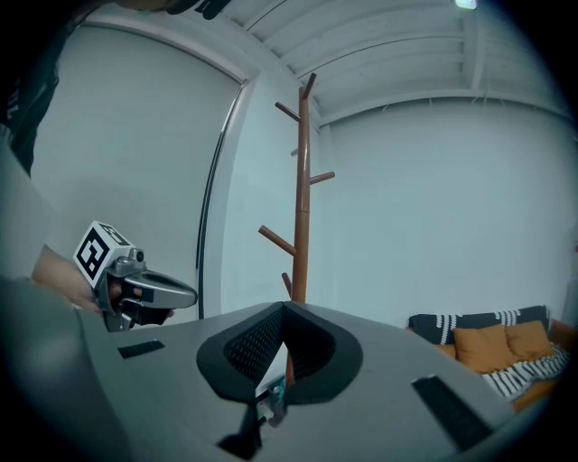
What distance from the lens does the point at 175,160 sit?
0.53 meters

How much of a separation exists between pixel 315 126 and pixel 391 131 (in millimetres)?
789

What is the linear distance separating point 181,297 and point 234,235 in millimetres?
462

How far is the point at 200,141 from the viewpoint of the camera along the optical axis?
61.8 centimetres

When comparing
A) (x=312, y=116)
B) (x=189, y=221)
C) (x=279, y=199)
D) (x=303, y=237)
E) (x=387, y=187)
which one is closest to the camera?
(x=303, y=237)

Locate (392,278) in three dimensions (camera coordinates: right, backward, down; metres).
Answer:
(0.789, -0.868, 0.358)

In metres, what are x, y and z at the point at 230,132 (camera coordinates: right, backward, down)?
(-0.344, -0.665, -0.588)

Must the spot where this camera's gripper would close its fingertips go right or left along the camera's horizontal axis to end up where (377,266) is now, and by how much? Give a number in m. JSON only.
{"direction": "right", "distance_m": 0.705}

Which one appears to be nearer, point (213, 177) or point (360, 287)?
point (213, 177)

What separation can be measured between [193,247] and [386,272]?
1299 millimetres

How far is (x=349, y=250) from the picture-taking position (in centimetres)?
109.9

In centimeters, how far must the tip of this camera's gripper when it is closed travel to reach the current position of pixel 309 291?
108.0

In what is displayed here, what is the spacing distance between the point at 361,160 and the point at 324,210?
23.70 inches

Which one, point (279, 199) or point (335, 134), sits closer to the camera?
point (279, 199)

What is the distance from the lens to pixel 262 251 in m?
0.72

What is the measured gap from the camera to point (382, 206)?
97.6 centimetres

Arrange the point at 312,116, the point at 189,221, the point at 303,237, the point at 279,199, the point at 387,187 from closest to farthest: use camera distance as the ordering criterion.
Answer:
1. the point at 303,237
2. the point at 189,221
3. the point at 279,199
4. the point at 387,187
5. the point at 312,116

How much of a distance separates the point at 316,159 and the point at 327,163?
4.68 inches

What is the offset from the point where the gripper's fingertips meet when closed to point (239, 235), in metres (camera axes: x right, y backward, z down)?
(-0.221, -0.504, -0.037)

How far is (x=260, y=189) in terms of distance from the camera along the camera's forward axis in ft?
2.33

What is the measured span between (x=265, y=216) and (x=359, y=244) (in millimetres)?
802

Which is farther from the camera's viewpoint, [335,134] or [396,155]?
[335,134]

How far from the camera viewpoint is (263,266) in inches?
28.42

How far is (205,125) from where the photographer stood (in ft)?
2.05

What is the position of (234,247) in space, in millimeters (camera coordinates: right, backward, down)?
(-245, -585, 72)

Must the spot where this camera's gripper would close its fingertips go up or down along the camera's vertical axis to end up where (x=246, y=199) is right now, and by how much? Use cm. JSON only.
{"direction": "up", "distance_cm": 20.7}

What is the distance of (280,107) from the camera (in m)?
0.31
